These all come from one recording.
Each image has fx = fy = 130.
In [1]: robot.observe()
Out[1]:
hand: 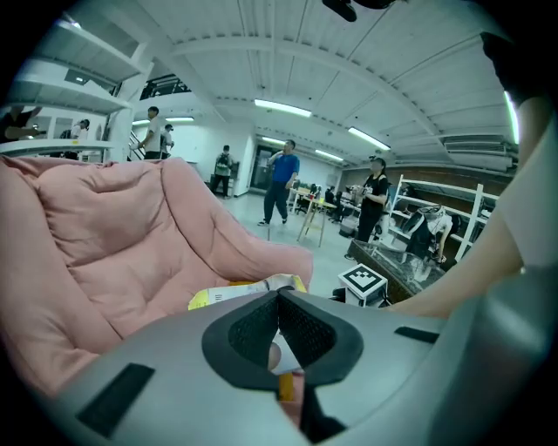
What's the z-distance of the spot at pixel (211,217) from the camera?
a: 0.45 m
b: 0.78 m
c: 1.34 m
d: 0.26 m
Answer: a: 0.45 m
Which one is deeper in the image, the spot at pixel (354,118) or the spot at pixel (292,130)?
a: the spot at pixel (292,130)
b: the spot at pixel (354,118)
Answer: a: the spot at pixel (292,130)
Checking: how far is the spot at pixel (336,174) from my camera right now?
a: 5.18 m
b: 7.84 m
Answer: a: 5.18 m
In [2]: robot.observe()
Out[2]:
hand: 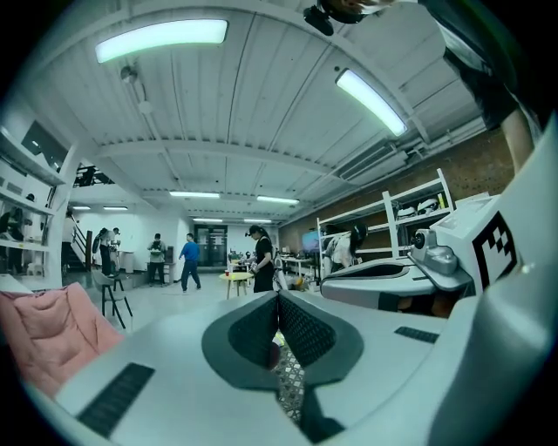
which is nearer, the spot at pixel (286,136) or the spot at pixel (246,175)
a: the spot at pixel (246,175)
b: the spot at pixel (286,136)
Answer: b: the spot at pixel (286,136)
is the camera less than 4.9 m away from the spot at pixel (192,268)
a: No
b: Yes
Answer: b: Yes
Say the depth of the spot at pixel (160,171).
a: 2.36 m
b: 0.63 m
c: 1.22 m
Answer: a: 2.36 m
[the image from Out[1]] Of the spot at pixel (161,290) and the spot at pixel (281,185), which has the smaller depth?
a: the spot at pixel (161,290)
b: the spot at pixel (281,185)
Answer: a: the spot at pixel (161,290)
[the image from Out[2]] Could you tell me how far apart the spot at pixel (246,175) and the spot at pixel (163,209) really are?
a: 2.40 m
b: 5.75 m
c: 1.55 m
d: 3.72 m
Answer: d: 3.72 m
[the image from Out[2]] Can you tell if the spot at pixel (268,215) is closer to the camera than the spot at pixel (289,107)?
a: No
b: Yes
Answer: a: No
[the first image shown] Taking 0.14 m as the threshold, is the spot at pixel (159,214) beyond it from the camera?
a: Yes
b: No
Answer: a: Yes
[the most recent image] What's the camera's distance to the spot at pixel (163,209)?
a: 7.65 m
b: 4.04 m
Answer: b: 4.04 m
